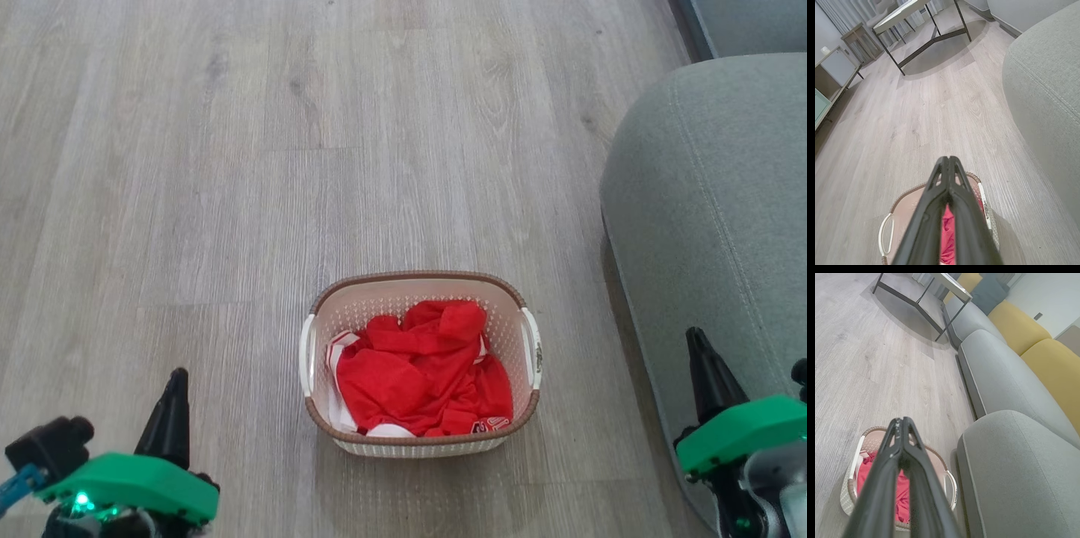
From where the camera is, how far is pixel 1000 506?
0.575 metres

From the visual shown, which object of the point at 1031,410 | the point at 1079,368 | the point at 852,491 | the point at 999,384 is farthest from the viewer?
the point at 1079,368

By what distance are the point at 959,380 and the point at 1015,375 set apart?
0.436 metres

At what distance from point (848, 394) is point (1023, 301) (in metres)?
3.292

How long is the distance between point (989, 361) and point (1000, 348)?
19.5 centimetres

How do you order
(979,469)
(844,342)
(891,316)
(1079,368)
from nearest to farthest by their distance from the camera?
(979,469), (844,342), (891,316), (1079,368)

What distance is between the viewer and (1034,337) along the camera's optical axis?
6.676 ft

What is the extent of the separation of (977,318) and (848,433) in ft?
5.955

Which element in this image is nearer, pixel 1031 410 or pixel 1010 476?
pixel 1010 476

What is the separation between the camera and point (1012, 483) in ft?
1.922

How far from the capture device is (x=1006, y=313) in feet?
8.473

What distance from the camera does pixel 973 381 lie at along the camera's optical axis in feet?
4.572

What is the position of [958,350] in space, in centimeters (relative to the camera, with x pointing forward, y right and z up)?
(181.2, 10.7, 54.9)

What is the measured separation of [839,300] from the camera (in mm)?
1023

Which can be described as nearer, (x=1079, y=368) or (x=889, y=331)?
(x=889, y=331)

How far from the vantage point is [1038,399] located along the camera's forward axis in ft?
3.512

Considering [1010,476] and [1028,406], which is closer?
[1010,476]

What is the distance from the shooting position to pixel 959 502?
2.382 ft

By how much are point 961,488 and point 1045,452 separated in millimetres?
340

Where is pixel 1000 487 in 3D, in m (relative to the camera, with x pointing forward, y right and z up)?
(0.599, 0.158, -0.251)

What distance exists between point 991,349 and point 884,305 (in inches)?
38.38

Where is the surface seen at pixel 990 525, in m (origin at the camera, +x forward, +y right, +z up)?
(0.567, 0.122, -0.353)

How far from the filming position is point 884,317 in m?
1.304
